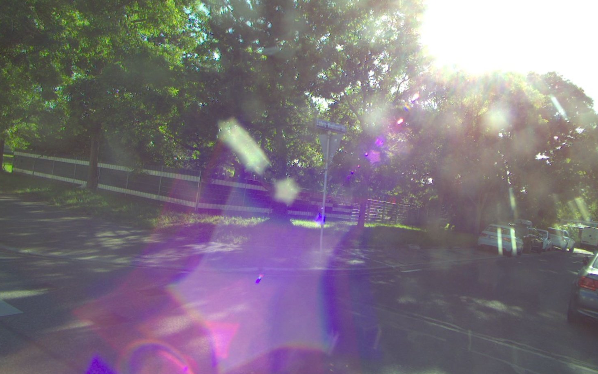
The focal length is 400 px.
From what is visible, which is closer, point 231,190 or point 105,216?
point 105,216

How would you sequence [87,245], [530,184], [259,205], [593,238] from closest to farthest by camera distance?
[87,245] → [259,205] → [530,184] → [593,238]

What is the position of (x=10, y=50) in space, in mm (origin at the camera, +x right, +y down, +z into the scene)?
(-10344, -4741, 15628)

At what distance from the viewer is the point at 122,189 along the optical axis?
1981 cm

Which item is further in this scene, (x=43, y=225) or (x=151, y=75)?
(x=151, y=75)

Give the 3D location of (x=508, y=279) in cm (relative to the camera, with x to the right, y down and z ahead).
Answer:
(606, 258, 1114)

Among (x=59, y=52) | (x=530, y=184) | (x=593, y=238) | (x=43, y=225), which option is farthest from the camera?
(x=593, y=238)

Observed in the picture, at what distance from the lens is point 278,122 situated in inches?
479

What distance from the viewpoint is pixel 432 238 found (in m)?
18.8

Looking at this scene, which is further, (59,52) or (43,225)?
(59,52)

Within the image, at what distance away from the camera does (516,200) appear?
32.8 meters

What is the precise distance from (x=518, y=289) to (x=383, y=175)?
897 cm

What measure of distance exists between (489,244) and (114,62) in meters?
17.9

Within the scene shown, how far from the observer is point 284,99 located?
13.3 meters

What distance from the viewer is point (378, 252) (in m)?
12.4

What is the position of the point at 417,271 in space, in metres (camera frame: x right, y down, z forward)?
(3.22, 2.20, 10.66)

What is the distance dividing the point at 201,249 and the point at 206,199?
8059mm

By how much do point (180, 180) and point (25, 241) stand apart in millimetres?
9724

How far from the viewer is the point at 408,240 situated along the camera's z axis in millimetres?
16009

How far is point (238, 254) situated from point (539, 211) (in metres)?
34.8

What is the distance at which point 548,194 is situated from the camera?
31.2 m

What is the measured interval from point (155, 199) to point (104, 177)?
14.4 feet

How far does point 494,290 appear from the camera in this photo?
8964 mm
